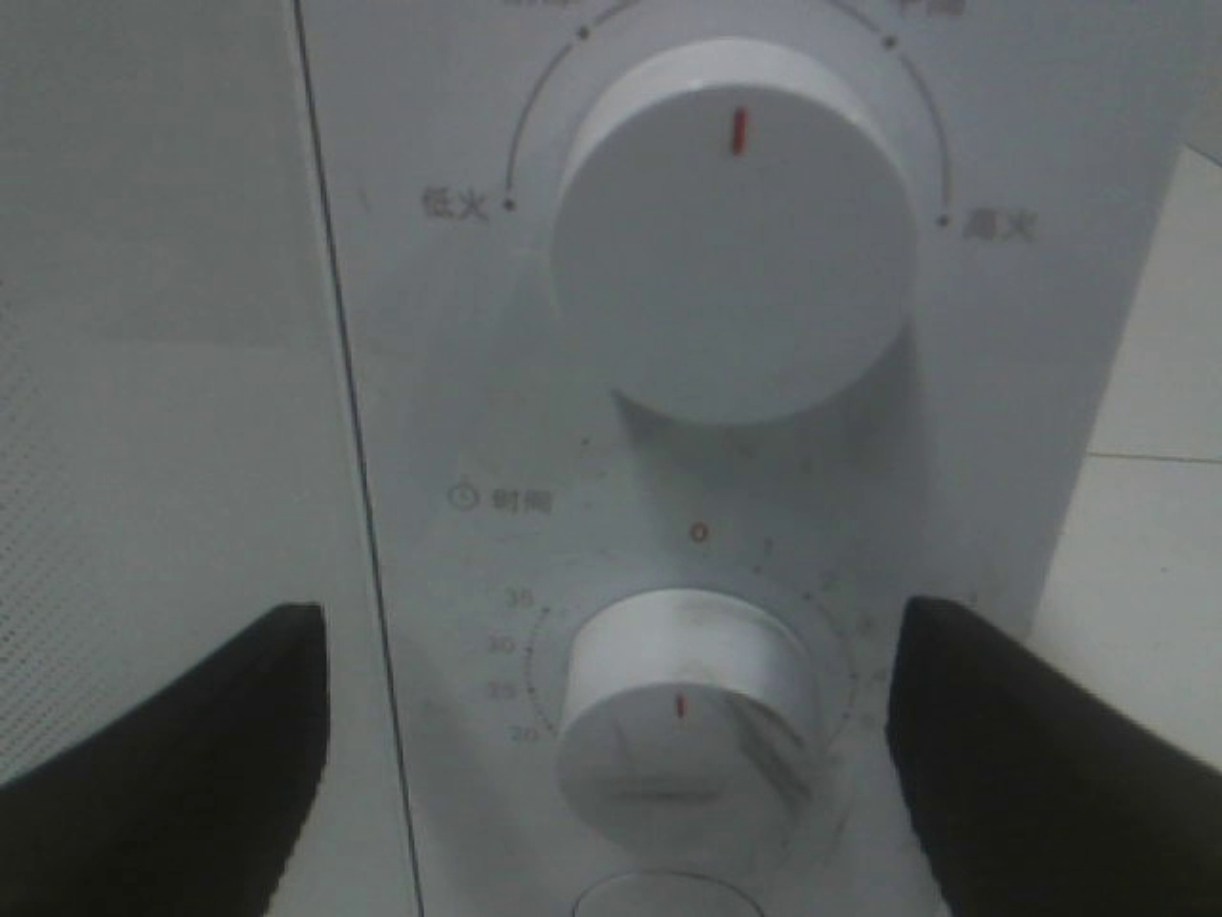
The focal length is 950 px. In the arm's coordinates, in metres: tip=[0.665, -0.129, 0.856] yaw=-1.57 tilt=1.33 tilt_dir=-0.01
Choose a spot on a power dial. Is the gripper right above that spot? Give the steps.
Power dial: at (736, 251)
Going straight down, the gripper lands at: (611, 669)
Gap right in the picture ~ 0.008 m
Gap up in the picture ~ 0.003 m
Picture right, in the arm's axes = (cos(yaw), sin(yaw)) = (cos(-1.57), sin(-1.57)) = (0.001, -1.000)
Picture up, in the arm's axes = (-sin(yaw), cos(yaw)) = (1.000, 0.001)
Move = gap right * picture right + gap up * picture up = 0.008 * (0.001, -1.000) + 0.003 * (1.000, 0.001) = (0.003, -0.008) m
Goal = tip + move = (0.665, -0.129) + (0.003, -0.008) = (0.668, -0.137) m
Length of the move = sqrt(0.003**2 + (-0.008)**2) = 0.009 m
Lined up (within 0.02 m)? 0.009 < 0.02, so yes
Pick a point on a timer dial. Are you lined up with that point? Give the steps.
Timer dial: at (678, 717)
Going straight down, the gripper lands at: (611, 669)
Gap right in the picture ~ 0.009 m
Gap up in the picture ~ -0.001 m
Picture right, in the arm's axes = (cos(yaw), sin(yaw)) = (cos(-1.57), sin(-1.57)) = (0.001, -1.000)
Picture up, in the arm's axes = (-sin(yaw), cos(yaw)) = (1.000, 0.001)
Move = gap right * picture right + gap up * picture up = 0.009 * (0.001, -1.000) + (-0.001) * (1.000, 0.001) = (-0.001, -0.009) m
Goal = tip + move = (0.665, -0.129) + (-0.001, -0.009) = (0.664, -0.138) m
Length of the move = sqrt((-0.001)**2 + (-0.009)**2) = 0.009 m
Lined up (within 0.02 m)? 0.009 < 0.02, so yes
